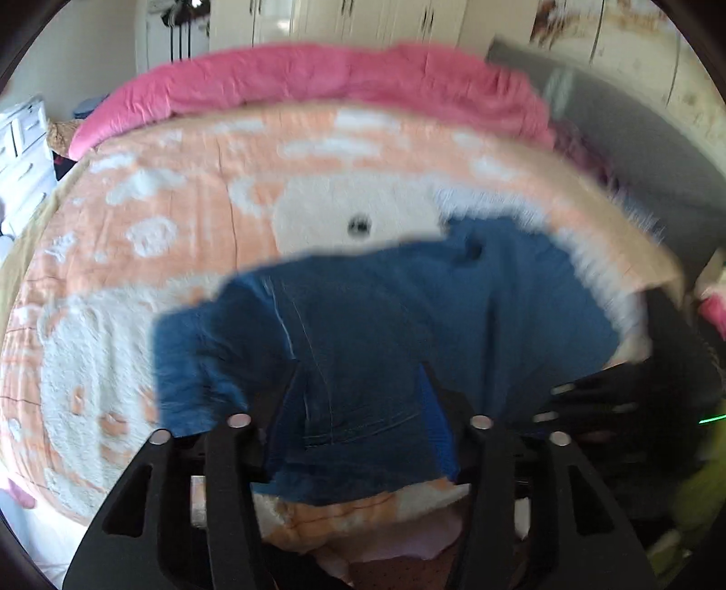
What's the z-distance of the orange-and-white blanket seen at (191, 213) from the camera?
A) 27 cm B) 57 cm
A
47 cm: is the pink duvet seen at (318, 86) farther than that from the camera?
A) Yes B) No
A
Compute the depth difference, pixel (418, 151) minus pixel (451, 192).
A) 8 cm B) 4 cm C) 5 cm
A
